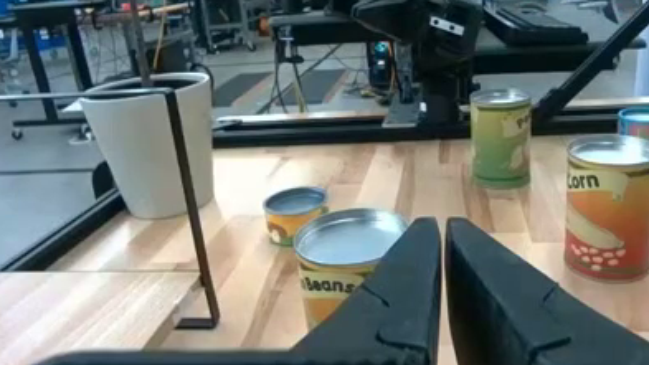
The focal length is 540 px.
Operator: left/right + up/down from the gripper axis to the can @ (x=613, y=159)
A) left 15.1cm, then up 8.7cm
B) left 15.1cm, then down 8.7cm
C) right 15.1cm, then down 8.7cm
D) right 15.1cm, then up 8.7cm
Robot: C
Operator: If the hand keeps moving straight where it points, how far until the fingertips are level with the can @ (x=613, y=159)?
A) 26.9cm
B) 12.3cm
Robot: A
